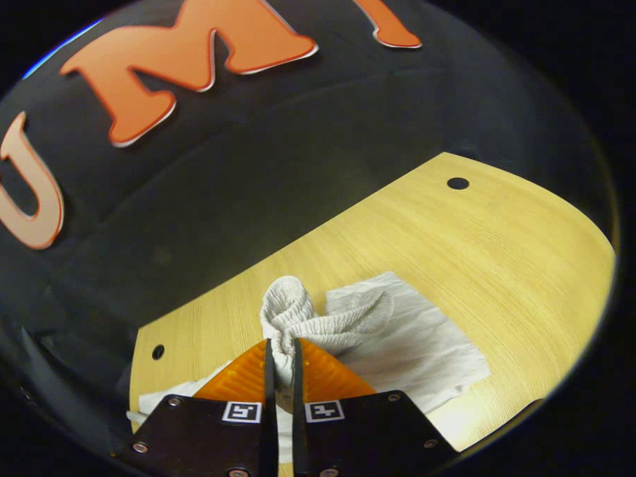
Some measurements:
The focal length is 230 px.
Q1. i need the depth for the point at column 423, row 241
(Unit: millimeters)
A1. 412 mm

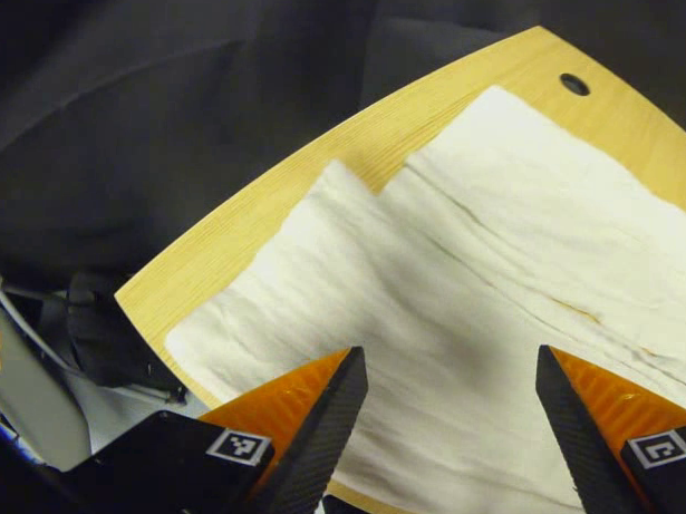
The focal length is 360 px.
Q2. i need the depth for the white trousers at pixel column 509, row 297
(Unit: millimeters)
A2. 275 mm

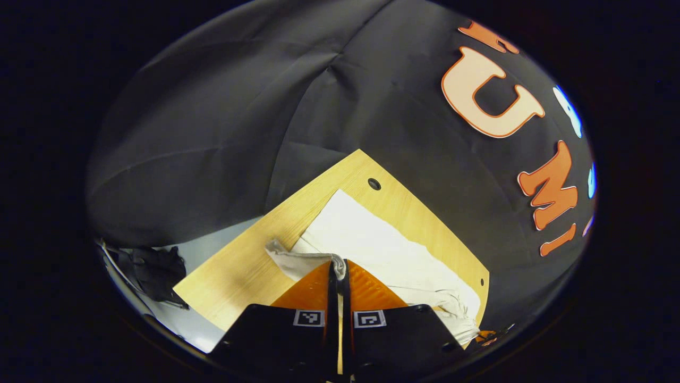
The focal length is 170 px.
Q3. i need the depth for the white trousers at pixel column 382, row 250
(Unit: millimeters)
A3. 437 mm

